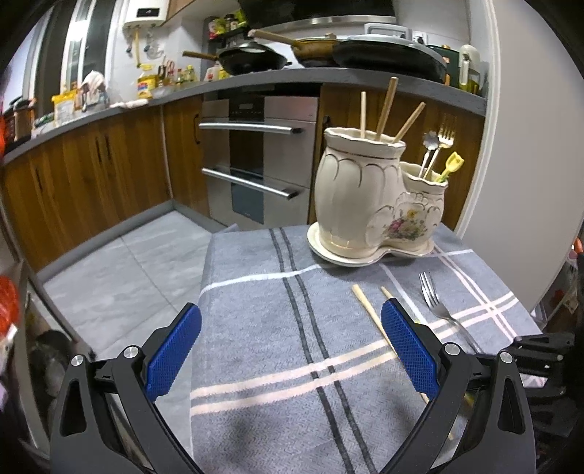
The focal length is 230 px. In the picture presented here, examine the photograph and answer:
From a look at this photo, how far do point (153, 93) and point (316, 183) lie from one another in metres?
1.586

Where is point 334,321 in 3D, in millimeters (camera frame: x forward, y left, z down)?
(203, -40, 77)

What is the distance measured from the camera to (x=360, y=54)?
374 millimetres

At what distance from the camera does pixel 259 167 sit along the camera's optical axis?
777 mm

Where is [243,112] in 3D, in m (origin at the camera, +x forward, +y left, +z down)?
(0.701, 0.175, -0.464)

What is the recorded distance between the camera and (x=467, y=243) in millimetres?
364

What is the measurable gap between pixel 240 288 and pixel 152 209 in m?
1.379

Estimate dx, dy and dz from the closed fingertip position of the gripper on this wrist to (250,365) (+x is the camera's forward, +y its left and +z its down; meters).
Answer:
(0.028, 0.033, 0.065)

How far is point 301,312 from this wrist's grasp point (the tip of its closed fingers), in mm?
86

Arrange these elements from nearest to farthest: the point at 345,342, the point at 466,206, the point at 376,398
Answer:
the point at 376,398 → the point at 345,342 → the point at 466,206

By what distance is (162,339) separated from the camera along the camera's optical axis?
0.074m

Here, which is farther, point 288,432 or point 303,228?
point 303,228

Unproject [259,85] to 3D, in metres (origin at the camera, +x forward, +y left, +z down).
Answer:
(0.597, 0.107, -0.505)

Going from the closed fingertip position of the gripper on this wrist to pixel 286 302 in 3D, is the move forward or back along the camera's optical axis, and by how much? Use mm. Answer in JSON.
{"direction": "forward", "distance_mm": 88}

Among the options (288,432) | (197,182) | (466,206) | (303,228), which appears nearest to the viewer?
(288,432)

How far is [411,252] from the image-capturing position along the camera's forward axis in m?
0.264

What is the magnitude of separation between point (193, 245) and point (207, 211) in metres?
0.198

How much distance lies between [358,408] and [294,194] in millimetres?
653

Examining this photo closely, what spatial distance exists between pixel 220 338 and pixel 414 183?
0.252m

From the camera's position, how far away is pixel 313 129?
0.589 m

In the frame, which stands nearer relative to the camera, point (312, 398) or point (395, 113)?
point (312, 398)

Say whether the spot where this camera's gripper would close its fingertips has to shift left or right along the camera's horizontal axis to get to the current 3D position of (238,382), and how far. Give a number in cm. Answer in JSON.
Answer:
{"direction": "left", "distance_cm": 4.1}

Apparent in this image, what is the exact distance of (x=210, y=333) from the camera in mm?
181

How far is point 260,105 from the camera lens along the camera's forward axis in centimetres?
64.9

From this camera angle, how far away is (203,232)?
122.7 cm

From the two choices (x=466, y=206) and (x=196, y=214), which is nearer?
(x=466, y=206)

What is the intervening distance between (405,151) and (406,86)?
163mm
